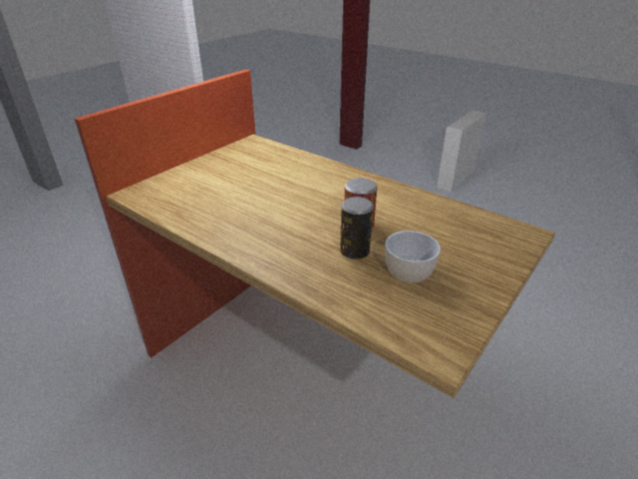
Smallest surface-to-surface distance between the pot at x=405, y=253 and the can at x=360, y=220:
4 cm
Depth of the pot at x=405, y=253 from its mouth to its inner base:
6 cm
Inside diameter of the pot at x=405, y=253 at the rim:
10 cm
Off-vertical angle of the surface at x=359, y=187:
88°
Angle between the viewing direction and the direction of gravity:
56°
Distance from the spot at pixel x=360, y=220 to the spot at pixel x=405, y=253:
14 cm
